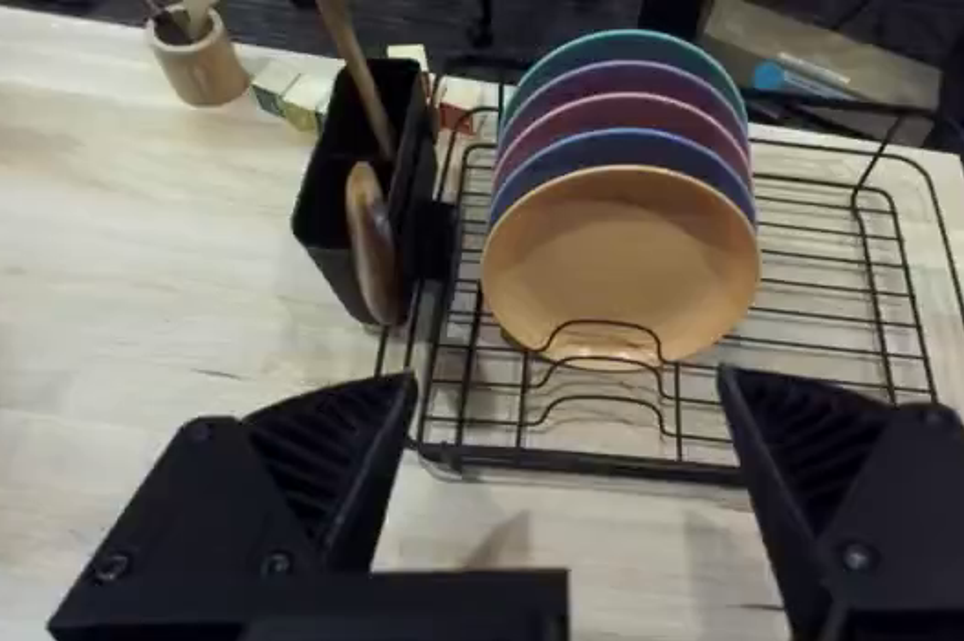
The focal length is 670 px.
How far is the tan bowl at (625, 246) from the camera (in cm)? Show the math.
Real span ≈ 17.3 cm
Edges: (482, 267), (757, 267)
Span in the image = 757 - 482 = 275 px
Distance = focal length * real span / span in the image = 670 * 17.3 / 275 = 42.1 cm
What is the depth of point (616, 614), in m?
0.42
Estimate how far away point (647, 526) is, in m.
0.45
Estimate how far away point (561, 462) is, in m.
0.45
